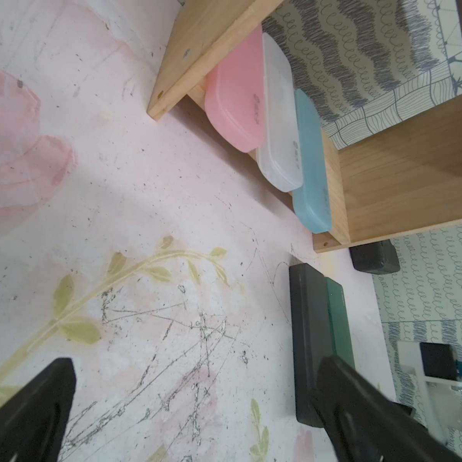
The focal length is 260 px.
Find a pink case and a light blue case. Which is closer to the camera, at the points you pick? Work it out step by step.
Pink case: at (233, 101), depth ~ 24.5 cm
Light blue case: at (313, 195), depth ~ 33.0 cm
Depths: 24.5 < 33.0
Closer: pink case
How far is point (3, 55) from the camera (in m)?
0.194
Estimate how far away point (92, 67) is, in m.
0.248
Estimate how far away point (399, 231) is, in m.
0.403
